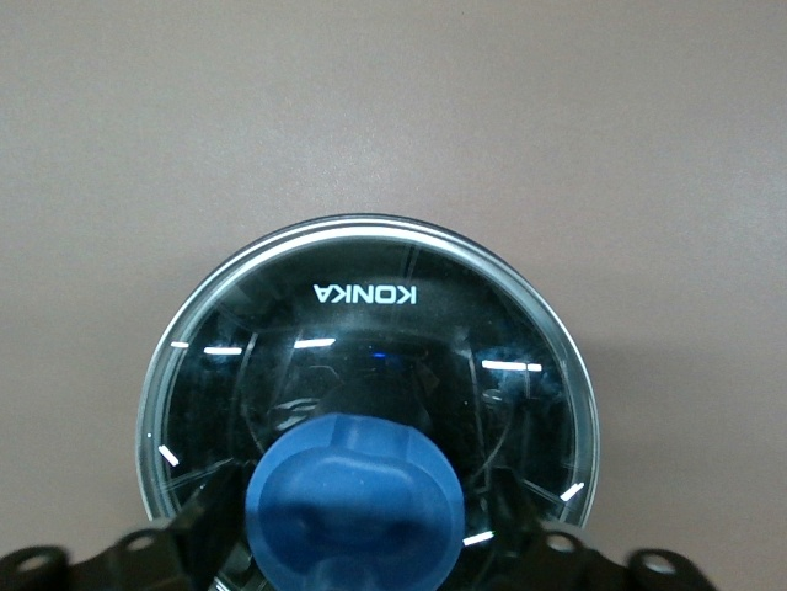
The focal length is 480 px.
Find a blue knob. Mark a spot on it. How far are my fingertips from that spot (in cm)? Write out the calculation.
Where the fingertips would meet: pixel (367, 481), depth ≈ 16.4 cm
Blue knob: pixel (354, 491), depth ≈ 13.1 cm
Forward = object depth - fingertip depth = 13.1 - 16.4 = -3.3 cm
Right of the fingertips ≈ -0.1 cm
Down from the fingertips ≈ -0.9 cm
Total distance = sqrt(forward^2 + right^2 + down^2) = sqrt((-3.3)^2 + (-0.1)^2 + (-0.9)^2) = 3.4 cm
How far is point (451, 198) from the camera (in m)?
0.248
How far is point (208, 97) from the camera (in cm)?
24.6
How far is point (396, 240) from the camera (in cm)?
16.8
